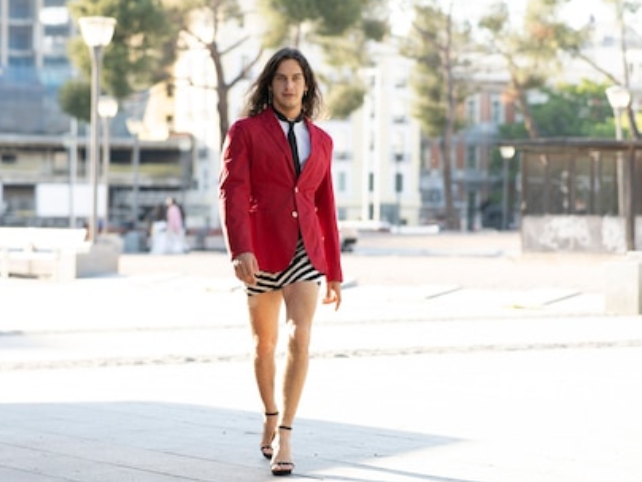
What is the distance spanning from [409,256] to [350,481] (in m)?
37.5

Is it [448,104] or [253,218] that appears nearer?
[253,218]

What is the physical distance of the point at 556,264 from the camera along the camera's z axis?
38.5 m

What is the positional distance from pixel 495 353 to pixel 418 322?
4.01 m

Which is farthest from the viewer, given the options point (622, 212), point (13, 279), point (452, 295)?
point (622, 212)

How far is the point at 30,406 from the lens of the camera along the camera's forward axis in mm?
10044

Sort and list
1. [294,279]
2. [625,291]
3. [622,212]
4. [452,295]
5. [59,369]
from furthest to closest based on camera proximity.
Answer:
[622,212]
[452,295]
[625,291]
[59,369]
[294,279]

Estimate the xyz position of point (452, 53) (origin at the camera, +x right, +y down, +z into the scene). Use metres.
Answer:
(5.42, -7.76, 76.04)

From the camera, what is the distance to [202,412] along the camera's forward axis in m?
9.70

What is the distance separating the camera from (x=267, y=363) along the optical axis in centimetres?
769

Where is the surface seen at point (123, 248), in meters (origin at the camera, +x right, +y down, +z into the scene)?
(-5.25, 0.21, 48.66)

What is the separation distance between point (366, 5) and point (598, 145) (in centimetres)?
2190

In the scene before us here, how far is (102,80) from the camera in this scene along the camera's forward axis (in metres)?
53.3

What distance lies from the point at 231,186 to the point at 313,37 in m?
48.8

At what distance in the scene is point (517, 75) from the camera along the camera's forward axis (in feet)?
230

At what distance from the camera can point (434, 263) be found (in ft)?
130

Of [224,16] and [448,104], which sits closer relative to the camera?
[224,16]

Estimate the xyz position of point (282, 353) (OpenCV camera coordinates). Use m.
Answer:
(-0.30, 0.88, 14.27)

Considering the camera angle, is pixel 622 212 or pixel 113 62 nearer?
pixel 622 212

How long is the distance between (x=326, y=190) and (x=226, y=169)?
1.47 ft

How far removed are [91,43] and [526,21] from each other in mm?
42004

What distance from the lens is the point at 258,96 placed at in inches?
298

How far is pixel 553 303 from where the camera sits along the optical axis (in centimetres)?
2102
